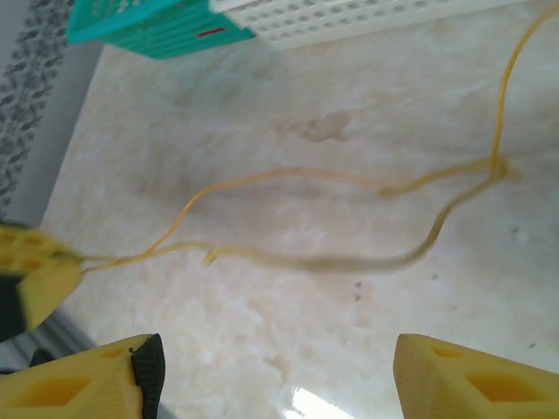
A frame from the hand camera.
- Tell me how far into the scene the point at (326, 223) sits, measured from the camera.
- 27.8 centimetres.
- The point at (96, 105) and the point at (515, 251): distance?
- 61.0 centimetres.
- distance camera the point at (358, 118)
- 28.5 centimetres.
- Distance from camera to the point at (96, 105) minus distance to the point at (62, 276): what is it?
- 38.8 centimetres.
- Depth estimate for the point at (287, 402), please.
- 25.8 centimetres.
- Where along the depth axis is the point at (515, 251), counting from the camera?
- 20.1 centimetres.
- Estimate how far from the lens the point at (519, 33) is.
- 23.0 centimetres.
